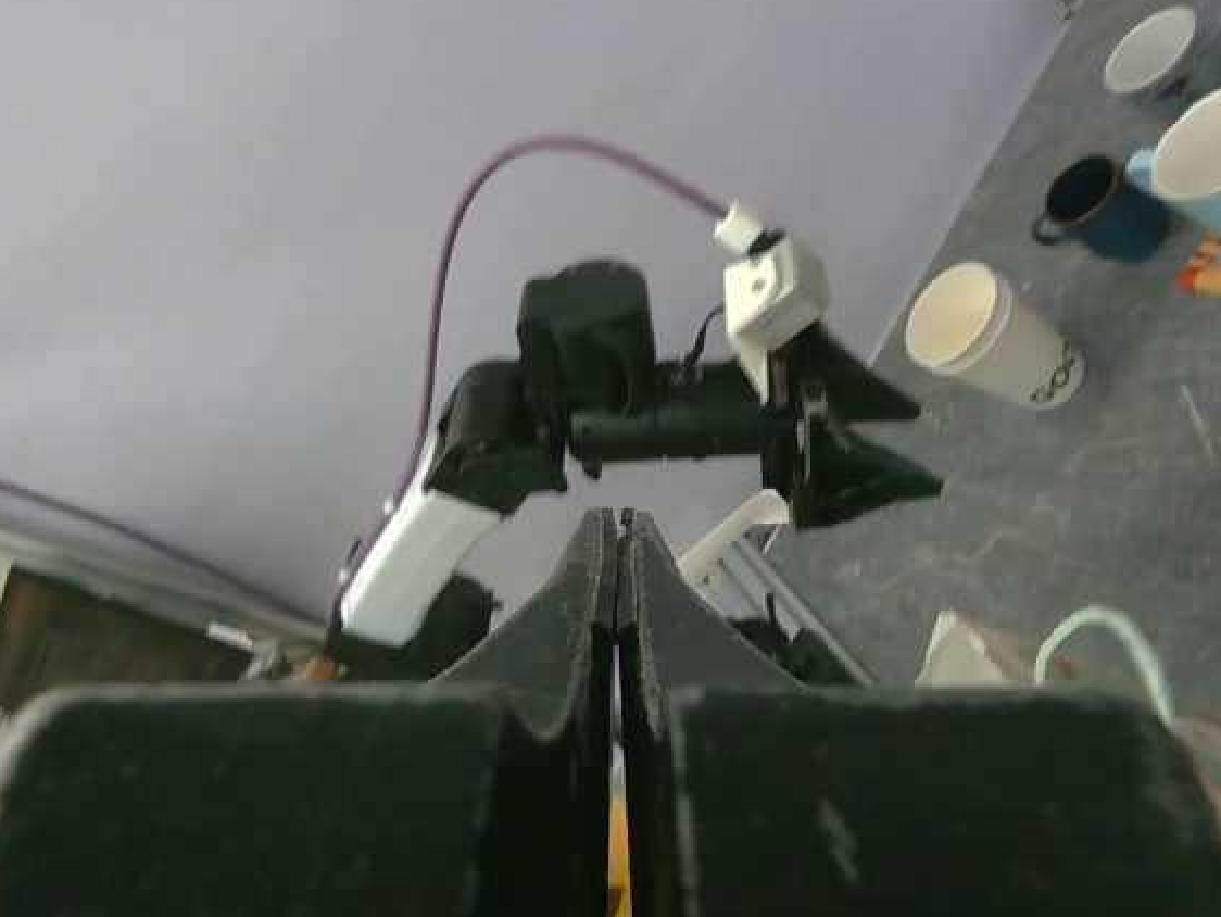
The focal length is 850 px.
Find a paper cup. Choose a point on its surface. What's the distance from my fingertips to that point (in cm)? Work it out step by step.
Where the fingertips would meet: pixel (621, 522), depth ≈ 14.9 cm
Paper cup: pixel (972, 335), depth ≈ 64.1 cm
Ahead = object depth − fingertip depth = 64.1 − 14.9 = 49.2 cm
Right of the fingertips ≈ 25.9 cm
Down from the fingertips ≈ -7.2 cm
Straight-line distance = √(ahead² + right² + down²) = √(49.2² + 25.9² + (-7.2)²) = 56.1 cm
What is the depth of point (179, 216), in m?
0.78
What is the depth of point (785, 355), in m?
0.46
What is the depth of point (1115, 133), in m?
0.77
